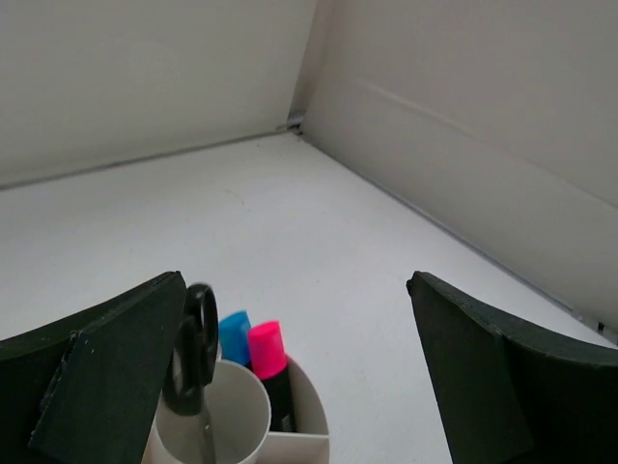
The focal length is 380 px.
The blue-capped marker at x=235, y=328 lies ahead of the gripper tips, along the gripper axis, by 3 centimetres.
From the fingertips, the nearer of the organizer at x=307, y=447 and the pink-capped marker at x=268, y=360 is the pink-capped marker.
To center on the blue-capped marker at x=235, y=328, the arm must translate left.
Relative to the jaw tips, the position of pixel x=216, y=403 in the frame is lower.
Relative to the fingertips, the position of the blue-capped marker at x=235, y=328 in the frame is lower.
